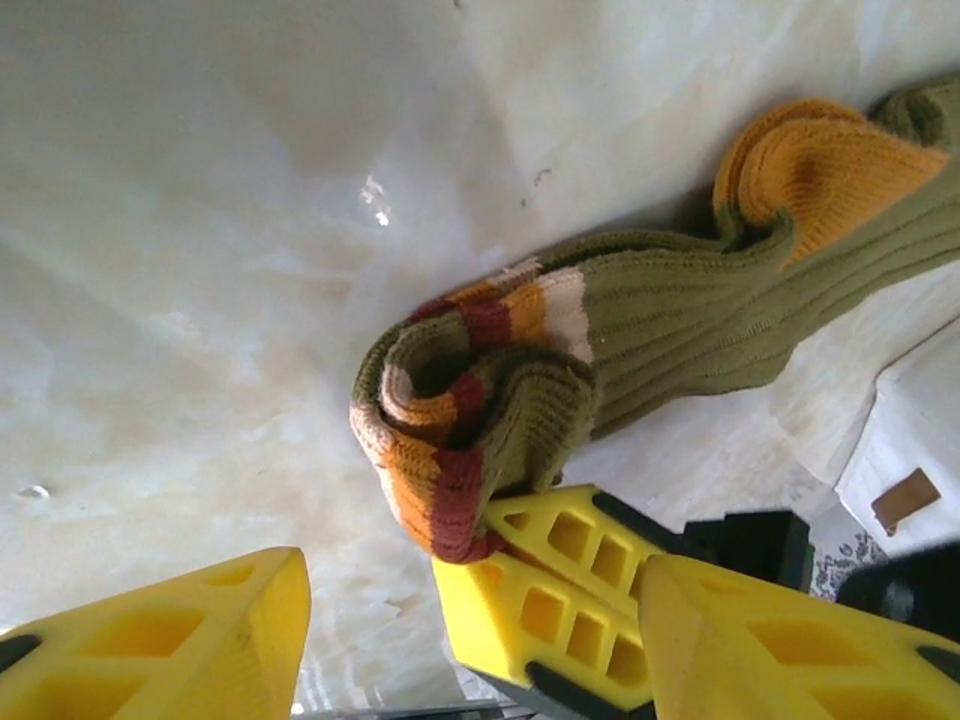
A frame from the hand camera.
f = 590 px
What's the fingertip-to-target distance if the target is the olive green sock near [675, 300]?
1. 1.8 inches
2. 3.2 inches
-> 2
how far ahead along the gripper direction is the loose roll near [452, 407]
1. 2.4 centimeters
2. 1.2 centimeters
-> 1
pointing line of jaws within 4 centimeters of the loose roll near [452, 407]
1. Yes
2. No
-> 1
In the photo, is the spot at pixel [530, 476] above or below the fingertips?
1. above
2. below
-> 1
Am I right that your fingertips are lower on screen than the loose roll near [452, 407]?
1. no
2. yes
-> 2
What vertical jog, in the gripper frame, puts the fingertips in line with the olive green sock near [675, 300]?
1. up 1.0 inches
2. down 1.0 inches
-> 1
